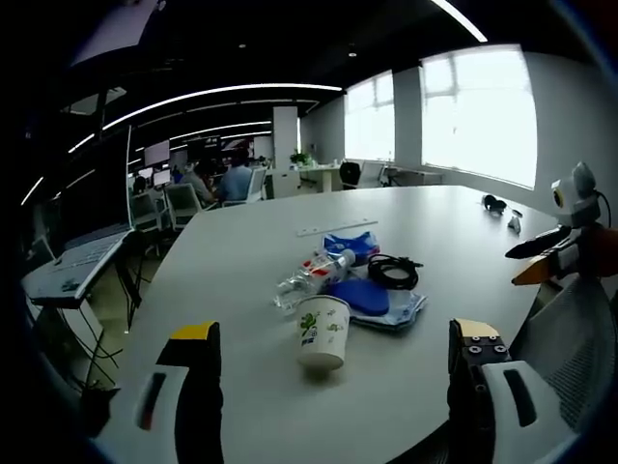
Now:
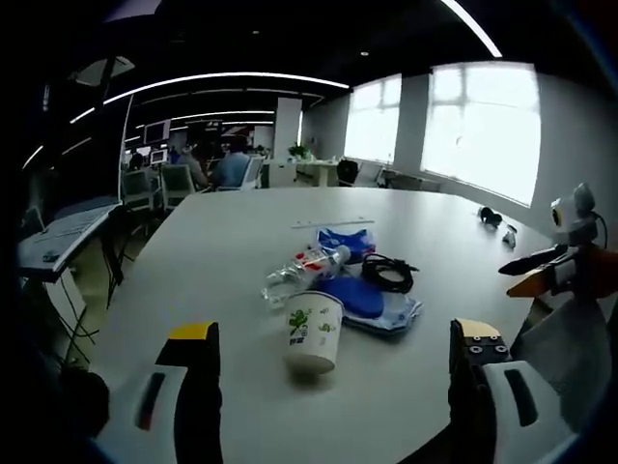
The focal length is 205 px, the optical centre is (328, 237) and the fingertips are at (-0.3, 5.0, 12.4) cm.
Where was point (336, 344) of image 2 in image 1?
[344, 342]
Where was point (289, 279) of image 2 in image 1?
[299, 286]
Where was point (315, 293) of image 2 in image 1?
[322, 297]
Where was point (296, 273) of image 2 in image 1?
[305, 280]
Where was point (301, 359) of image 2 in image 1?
[312, 357]
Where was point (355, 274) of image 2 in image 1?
[362, 275]
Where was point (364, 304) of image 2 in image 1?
[370, 304]
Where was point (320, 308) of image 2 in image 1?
[327, 310]
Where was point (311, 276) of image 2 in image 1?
[319, 282]
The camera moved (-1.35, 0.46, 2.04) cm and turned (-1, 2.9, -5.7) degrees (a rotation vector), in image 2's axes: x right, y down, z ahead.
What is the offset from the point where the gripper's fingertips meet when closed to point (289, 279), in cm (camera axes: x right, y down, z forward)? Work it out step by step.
Same point in image 1: (299, 286)
Lens distortion: small
Corrected for the turn = (299, 286) rotated by (1, -2.9, 5.7) degrees = (284, 279)
Parallax in x = 284 - 289 = -5 px, too small to triangulate
Depth ≈ 31.2 cm
Right of the camera = (x - centre x) × depth / focal length = (289 - 328) × 31.2 / 205 = -5.9 cm
Down from the camera = (y - centre y) × depth / focal length = (279 - 237) × 31.2 / 205 = 6.4 cm
Offset = (right, down, depth) - fingertips = (-5.9, 6.4, 31.2) - (-0.3, 5.0, 12.4) = (-5.6, 1.4, 18.8) cm
Is that point where the fingertips would close? no
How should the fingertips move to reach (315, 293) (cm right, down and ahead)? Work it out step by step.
Same point in image 1: (322, 297)
Lens distortion: small
Corrected for the turn = (322, 297) rotated by (1, -2.9, 5.7) degrees = (306, 292)
Parallax in x = 306 - 315 = -9 px, too small to triangulate
Depth ≈ 23.5 cm
Right of the camera = (x - centre x) × depth / focal length = (315 - 328) × 23.5 / 205 = -1.5 cm
Down from the camera = (y - centre y) × depth / focal length = (293 - 237) × 23.5 / 205 = 6.4 cm
Offset = (right, down, depth) - fingertips = (-1.5, 6.4, 23.5) - (-0.3, 5.0, 12.4) = (-1.2, 1.4, 11.1) cm
Is that point where the fingertips would close? no
